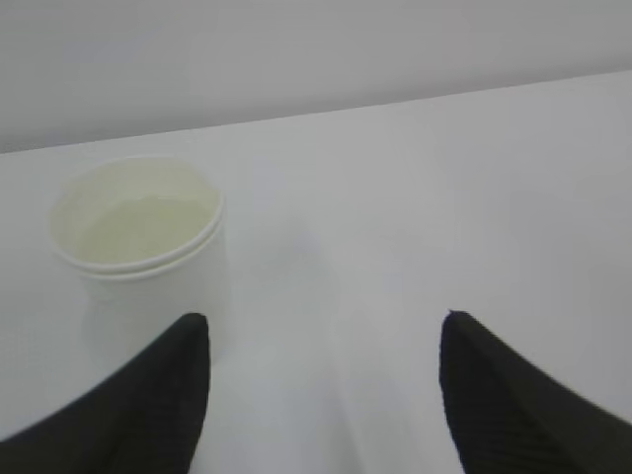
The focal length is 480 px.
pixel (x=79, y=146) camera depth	399 mm.
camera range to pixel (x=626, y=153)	374 mm.
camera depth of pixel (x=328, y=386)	222 mm.
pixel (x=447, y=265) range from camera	283 mm.
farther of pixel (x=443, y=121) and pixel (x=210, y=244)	Pixel (x=443, y=121).
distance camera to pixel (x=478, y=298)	262 mm.
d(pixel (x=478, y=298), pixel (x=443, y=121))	207 mm.
